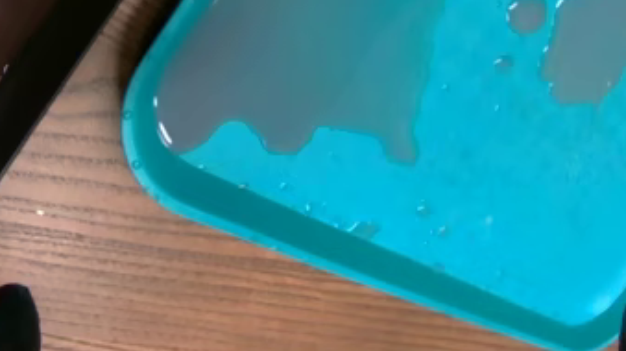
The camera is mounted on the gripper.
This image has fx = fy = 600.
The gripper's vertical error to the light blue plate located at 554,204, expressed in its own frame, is 136 millimeters down.
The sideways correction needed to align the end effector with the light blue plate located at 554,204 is 135 millimeters to the right.
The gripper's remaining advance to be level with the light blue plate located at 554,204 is 223 millimeters.
